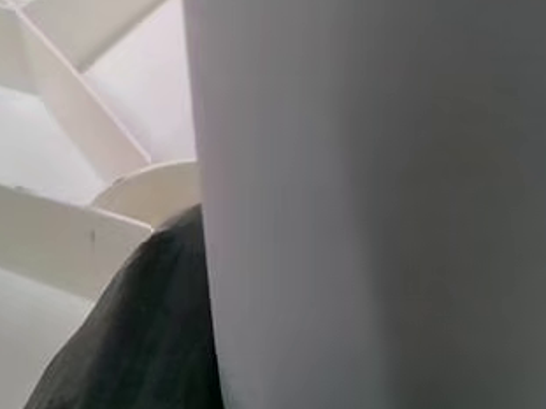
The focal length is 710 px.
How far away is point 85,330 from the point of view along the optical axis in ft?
0.219

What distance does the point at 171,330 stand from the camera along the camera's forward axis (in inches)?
2.46

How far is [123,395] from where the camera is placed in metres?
0.059

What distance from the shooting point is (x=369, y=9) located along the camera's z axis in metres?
0.049

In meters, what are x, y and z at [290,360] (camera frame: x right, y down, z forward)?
(0.001, 0.012, 0.056)

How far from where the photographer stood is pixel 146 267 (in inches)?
2.68

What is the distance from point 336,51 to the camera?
5.2 cm

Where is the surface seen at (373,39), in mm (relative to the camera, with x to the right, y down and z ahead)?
(7, -12, 50)

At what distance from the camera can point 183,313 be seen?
2.51 inches

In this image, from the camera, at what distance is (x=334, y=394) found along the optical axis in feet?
0.183

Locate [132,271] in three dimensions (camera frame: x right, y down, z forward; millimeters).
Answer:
(-13, 6, 69)

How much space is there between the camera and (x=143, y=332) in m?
0.063
